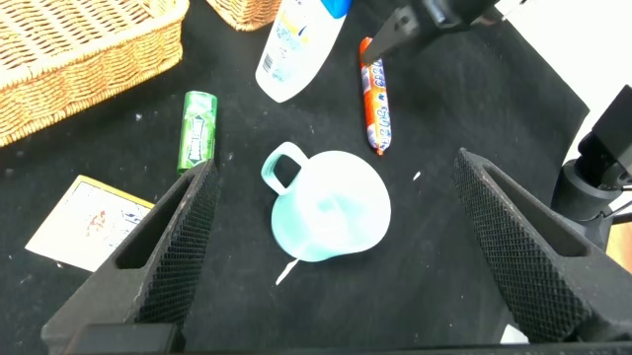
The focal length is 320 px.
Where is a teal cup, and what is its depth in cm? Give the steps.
Position in the image: (332, 205)
Endpoints: (319, 154), (338, 255)
Size in pixels = √((338 − 319)² + (255 − 154)²) = 103 px
True size ≈ 7.5 cm
Distance = focal length × true size / size in pixels = 320 × 7.5 / 103 = 23.3 cm
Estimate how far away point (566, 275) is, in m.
0.073
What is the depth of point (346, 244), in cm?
22.8
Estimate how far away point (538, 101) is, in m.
0.579
